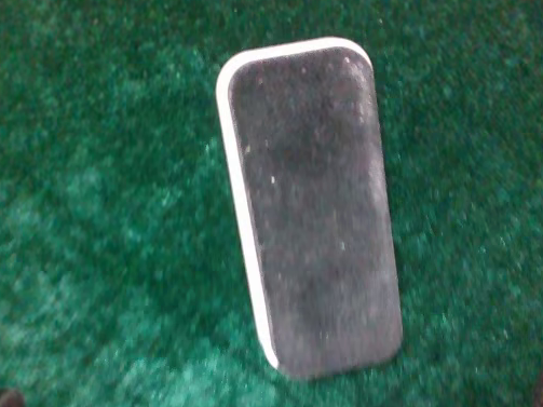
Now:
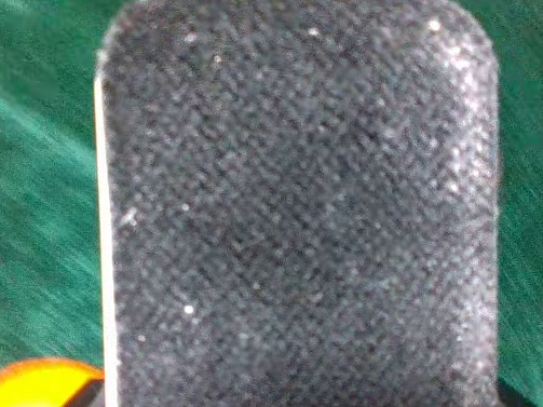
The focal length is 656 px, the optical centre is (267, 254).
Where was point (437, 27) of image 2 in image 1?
moved
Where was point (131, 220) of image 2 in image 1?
moved
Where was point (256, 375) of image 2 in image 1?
moved
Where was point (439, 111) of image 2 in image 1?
moved
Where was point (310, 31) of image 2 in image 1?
moved
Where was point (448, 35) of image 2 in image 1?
moved
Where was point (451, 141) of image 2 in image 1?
moved
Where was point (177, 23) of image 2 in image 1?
moved
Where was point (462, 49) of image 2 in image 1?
moved
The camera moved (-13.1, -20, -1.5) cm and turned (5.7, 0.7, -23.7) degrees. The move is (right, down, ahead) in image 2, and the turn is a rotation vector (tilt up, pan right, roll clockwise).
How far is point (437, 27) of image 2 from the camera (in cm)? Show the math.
Same point in image 1: it moved, so can't triangulate
Depth: about 7.6 cm
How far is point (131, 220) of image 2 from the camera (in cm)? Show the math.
Same point in image 1: it moved, so can't triangulate
Depth: about 7.7 cm
